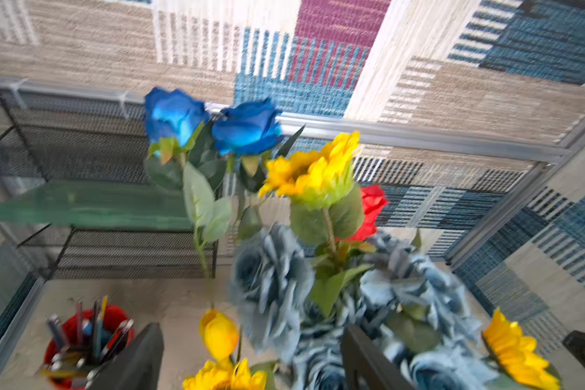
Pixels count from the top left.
forward TCP travel left to the yellow tulip bud at x=219, y=332:
3.3 inches
the bright blue rose at x=247, y=134 from gripper fingertips:
6.2 inches
the small sunflower at x=313, y=176 forward distance from tips along the gripper's axis:
3.6 inches
